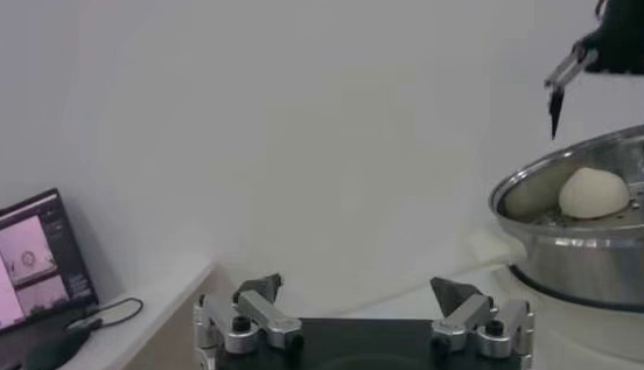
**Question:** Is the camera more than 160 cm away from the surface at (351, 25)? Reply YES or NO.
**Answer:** NO

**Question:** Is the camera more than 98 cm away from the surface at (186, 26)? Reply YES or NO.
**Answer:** NO

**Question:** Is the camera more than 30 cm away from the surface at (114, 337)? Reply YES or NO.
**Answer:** YES

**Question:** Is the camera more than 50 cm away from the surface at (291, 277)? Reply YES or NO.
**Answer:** YES

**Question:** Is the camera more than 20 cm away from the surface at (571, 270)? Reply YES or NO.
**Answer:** YES

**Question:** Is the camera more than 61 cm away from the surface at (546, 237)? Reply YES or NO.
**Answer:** NO

